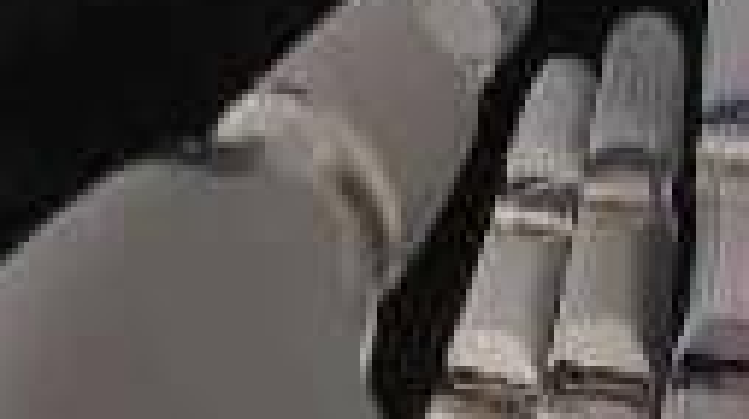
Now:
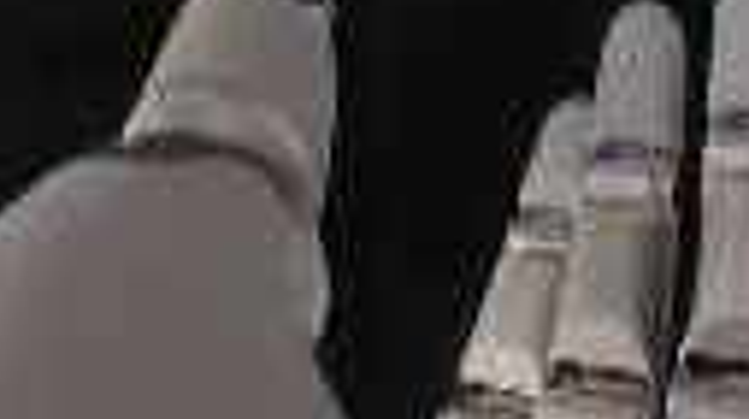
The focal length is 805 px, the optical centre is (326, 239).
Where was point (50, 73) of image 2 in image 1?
out of view
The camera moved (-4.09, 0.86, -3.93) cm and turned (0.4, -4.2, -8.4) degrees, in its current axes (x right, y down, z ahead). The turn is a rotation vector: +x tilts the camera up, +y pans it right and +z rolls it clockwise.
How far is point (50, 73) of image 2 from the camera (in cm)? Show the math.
In image 1: out of view, so can't triangulate
Estimated depth ≈ 101.2 cm
